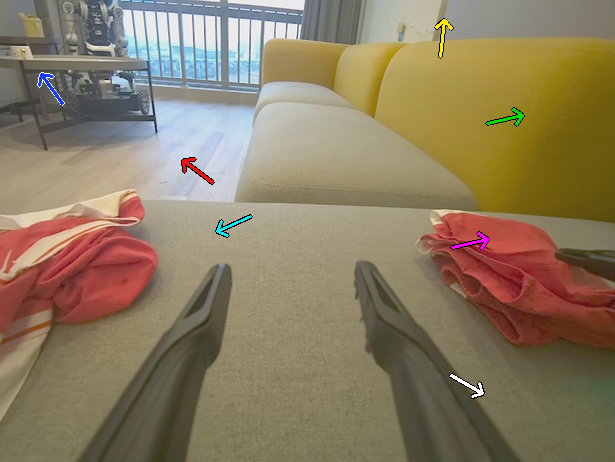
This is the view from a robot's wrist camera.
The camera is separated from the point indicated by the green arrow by 27.5 inches.
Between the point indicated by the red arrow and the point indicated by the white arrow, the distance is 73.0 inches.
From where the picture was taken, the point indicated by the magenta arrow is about 13.0 inches away.
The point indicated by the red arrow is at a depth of 70.6 inches.
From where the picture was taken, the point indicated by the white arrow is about 9.1 inches away.
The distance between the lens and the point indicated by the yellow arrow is 66.7 inches.
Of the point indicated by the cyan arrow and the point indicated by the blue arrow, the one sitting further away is the point indicated by the blue arrow.
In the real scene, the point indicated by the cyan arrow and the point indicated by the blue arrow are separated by 117.9 inches, point to point.
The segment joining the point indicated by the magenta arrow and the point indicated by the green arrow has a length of 20.8 inches.
